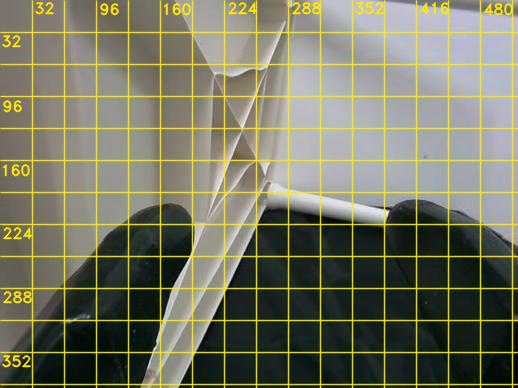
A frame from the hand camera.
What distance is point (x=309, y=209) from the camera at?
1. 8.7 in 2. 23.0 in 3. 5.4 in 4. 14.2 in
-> 2.
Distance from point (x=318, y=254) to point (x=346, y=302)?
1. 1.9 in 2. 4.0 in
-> 2.
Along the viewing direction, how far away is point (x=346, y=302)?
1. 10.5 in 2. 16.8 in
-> 2.
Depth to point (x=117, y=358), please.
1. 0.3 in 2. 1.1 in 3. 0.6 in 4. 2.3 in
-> 4.
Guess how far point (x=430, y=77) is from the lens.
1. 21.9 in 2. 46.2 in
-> 1.
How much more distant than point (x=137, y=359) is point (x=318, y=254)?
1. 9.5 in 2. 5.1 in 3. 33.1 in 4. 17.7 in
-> 4.
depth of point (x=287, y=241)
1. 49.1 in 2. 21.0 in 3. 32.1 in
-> 2.
